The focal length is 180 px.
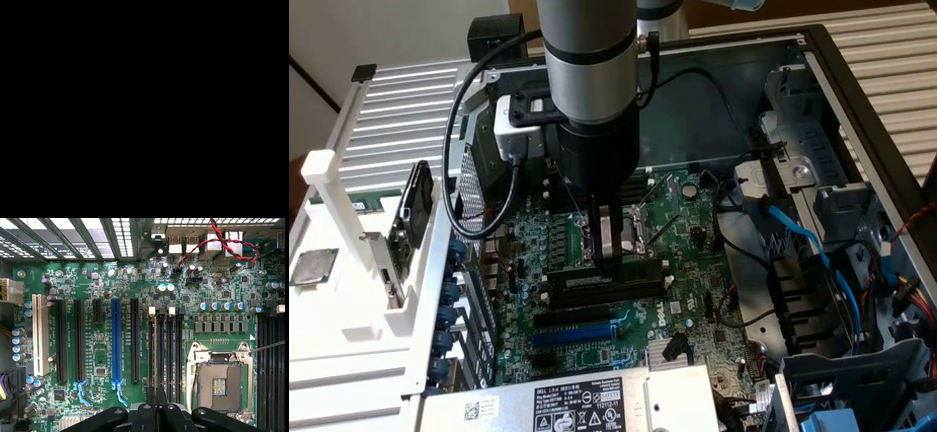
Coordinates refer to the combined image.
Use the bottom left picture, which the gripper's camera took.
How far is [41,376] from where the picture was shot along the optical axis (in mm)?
196

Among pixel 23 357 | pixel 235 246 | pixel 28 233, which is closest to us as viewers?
pixel 28 233

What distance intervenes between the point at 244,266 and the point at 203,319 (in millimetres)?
77

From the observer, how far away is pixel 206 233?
0.17 m

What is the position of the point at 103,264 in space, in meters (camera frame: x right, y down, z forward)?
(-0.043, -0.070, 0.196)

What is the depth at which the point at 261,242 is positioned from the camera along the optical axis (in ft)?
0.62

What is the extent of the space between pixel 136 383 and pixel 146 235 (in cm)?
15.8

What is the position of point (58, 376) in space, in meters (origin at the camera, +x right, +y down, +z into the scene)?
(-0.092, 0.055, 0.192)

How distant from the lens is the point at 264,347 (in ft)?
0.57

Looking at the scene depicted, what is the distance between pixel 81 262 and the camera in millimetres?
195

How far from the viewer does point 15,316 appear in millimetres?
194

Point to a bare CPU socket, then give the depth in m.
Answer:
[221,385], 0.199 m

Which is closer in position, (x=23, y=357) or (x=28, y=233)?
(x=28, y=233)

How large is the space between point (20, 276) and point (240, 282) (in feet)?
0.81

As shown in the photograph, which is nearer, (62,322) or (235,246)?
(235,246)

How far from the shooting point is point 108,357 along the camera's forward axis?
0.20 metres

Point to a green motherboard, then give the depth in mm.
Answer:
(100, 285), 196 mm

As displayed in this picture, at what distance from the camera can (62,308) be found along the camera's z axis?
192 millimetres

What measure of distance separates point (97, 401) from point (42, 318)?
4.32 inches
